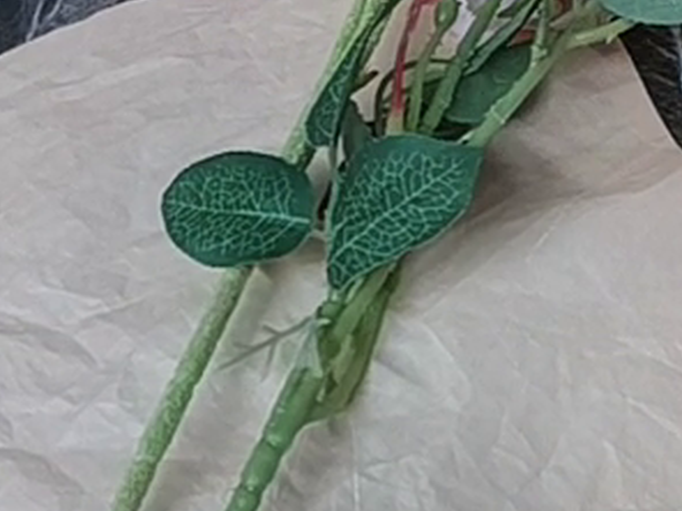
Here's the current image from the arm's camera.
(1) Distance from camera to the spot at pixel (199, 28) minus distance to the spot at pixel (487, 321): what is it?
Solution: ~9.0 centimeters
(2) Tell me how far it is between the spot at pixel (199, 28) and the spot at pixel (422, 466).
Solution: ~17.3 centimeters
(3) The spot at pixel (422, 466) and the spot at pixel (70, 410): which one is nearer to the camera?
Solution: the spot at pixel (422, 466)
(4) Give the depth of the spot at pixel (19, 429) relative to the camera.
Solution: ~19.3 centimeters
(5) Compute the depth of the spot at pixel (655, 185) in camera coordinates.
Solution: ~17.4 centimeters
